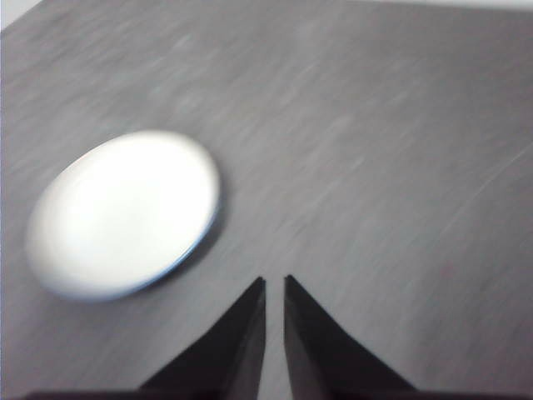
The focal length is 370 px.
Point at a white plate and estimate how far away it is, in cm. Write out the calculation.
Pixel: (125, 212)
Edges: (38, 277), (209, 153)
Size in the image = sqrt((209 - 38)**2 + (277 - 153)**2) = 211 px
Real size ~ 25.2 cm
Depth = focal length * real size / size in the image = 370 * 25.2 / 211 = 44.2 cm
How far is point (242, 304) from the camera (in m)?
0.101
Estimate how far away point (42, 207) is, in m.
0.451
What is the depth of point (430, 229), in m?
0.417
